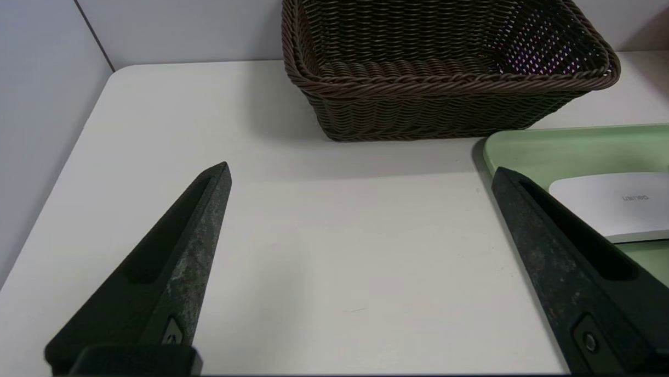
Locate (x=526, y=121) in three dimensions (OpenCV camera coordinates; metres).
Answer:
(0.197, -0.069, 0.361)

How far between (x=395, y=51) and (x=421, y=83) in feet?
0.600

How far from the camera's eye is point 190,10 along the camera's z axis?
1.360 ft

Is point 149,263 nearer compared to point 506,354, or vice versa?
point 149,263

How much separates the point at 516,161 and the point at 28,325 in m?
0.448

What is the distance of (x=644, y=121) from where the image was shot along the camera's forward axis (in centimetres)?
41.2

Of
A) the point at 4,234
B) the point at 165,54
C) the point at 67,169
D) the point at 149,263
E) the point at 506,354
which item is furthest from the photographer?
the point at 165,54

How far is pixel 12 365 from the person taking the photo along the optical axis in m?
0.243

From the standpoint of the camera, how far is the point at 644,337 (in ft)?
0.204

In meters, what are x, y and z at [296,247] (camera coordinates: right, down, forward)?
(-0.033, 0.050, 0.303)

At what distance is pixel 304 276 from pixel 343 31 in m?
0.297

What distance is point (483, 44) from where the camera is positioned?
45.3cm

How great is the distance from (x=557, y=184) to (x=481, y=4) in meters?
0.239

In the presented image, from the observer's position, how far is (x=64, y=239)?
303 mm

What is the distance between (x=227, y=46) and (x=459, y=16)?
29.3cm

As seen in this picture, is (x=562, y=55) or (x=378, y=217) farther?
(x=562, y=55)

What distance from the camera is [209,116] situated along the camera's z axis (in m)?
0.404

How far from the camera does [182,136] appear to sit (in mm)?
383

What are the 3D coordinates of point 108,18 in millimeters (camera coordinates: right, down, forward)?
(-269, -202, 414)

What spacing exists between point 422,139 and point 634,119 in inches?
10.27

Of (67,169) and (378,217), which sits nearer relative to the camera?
(378,217)

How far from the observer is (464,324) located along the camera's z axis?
26.5cm

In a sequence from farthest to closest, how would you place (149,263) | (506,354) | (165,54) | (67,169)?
1. (165,54)
2. (67,169)
3. (506,354)
4. (149,263)
